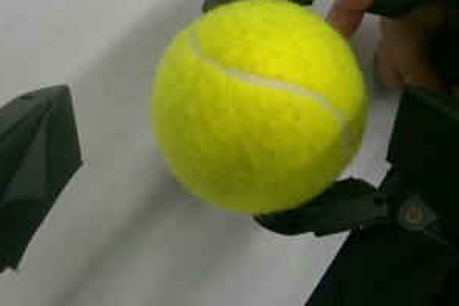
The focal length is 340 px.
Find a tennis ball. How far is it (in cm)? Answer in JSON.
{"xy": [258, 99], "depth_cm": 8.0}
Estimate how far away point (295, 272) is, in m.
0.178
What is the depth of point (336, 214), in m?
0.113
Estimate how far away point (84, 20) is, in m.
0.152
